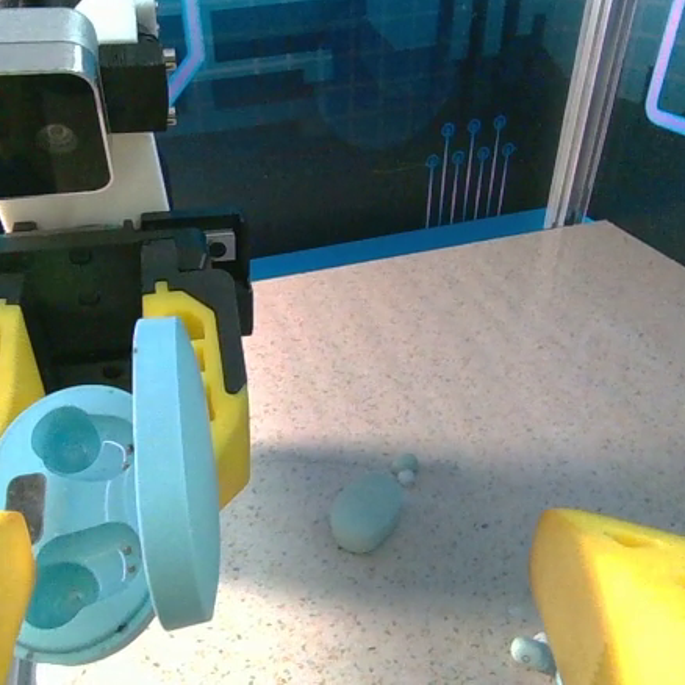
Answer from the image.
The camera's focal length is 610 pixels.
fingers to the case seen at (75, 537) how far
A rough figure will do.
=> 5 cm.
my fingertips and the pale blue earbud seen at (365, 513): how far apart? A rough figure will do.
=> 35 cm.
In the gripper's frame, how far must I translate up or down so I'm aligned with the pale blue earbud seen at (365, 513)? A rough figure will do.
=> Down 24 cm.
